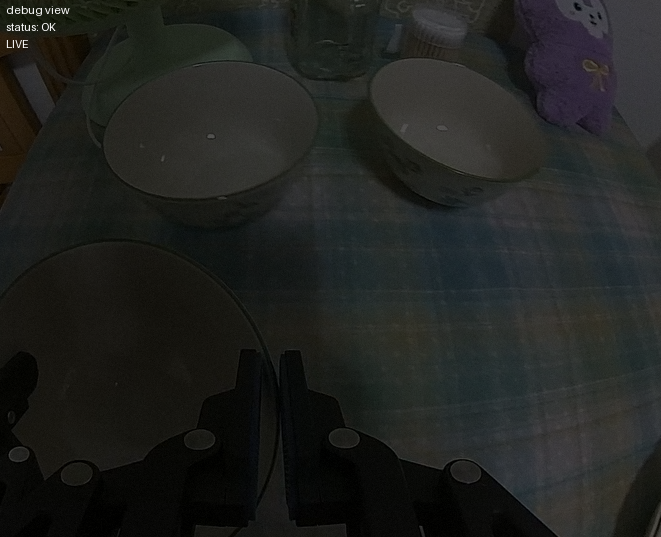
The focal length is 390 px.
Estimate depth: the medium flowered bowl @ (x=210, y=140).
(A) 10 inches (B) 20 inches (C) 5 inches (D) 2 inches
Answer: (A)
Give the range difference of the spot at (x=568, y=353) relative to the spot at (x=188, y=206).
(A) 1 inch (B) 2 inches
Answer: (B)
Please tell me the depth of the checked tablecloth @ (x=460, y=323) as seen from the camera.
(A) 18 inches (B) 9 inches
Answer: (B)
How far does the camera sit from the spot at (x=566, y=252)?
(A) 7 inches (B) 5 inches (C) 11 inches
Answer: (C)
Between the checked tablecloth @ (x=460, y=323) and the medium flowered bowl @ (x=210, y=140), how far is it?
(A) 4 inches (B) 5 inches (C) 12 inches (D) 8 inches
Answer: (D)
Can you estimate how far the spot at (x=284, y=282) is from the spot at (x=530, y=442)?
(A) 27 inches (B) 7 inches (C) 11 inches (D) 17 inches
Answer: (B)
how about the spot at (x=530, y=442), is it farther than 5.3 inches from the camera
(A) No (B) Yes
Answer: (B)
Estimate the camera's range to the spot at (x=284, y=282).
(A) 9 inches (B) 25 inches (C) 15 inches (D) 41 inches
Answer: (A)
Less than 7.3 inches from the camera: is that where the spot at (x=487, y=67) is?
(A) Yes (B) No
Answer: (B)
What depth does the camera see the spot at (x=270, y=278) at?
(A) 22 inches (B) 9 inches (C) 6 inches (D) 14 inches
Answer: (B)
